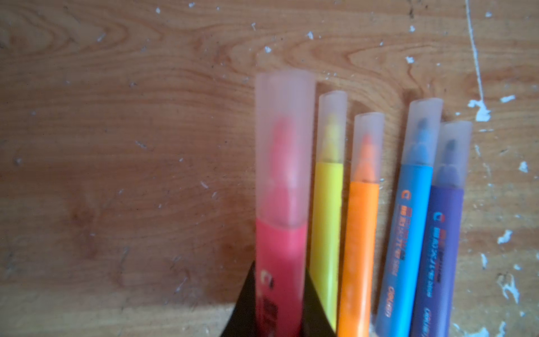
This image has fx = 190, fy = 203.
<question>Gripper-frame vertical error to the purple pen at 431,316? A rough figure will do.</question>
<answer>down: 0.03 meters</answer>
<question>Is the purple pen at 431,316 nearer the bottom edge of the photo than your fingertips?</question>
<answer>yes</answer>
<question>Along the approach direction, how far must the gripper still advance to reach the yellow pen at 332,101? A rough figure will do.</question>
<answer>0.04 meters</answer>
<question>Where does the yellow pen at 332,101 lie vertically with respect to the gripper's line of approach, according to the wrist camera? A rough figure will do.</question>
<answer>up: 0.07 meters</answer>
